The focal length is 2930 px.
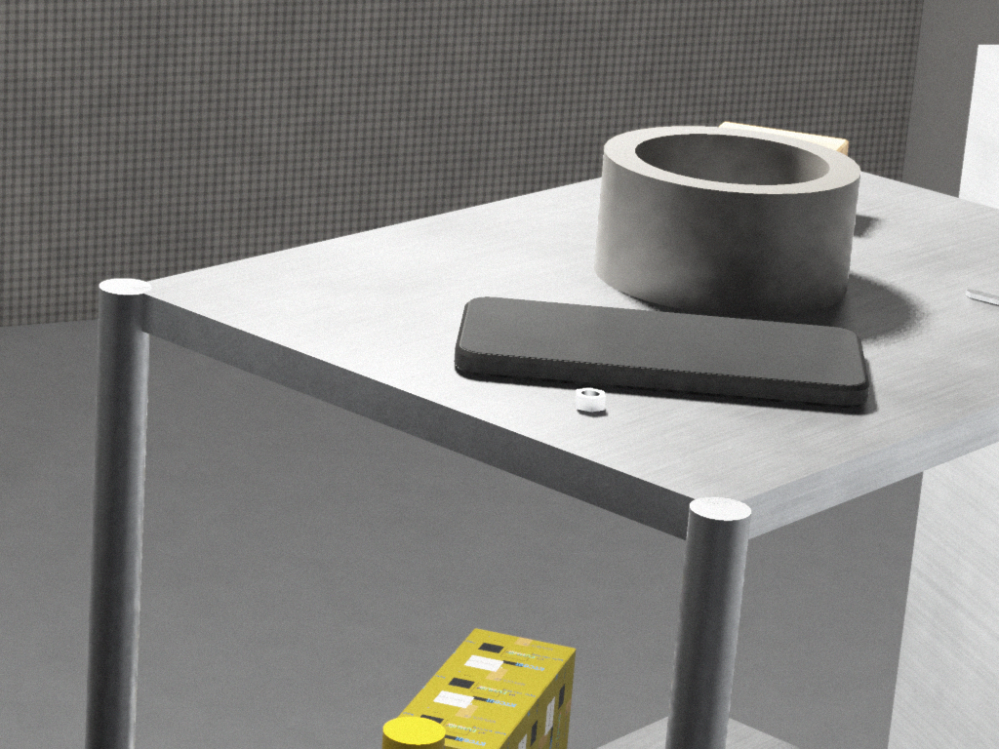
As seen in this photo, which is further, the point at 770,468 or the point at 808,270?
the point at 808,270

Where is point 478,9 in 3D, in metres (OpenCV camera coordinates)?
(-0.037, -0.653, 5.237)

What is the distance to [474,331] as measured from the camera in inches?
40.90

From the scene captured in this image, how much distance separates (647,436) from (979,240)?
0.312m

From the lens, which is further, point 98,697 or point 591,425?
point 98,697

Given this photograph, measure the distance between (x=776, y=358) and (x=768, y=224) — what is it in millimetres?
80

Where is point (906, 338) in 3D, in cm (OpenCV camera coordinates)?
(15.2, -1.3, 109.5)

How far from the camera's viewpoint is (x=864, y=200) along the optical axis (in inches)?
50.42

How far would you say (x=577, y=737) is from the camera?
3.663 meters

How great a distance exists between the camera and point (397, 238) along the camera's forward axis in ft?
3.843

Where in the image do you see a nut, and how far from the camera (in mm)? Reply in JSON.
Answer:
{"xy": [589, 400], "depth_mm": 989}

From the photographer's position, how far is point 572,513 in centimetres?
438.6

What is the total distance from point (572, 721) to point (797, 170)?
2.595m

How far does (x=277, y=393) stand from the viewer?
4.796 metres

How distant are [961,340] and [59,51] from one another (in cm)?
394.5

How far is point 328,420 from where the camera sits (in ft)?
15.389

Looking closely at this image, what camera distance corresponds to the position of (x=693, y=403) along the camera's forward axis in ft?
3.306

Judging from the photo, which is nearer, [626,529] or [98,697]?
[98,697]
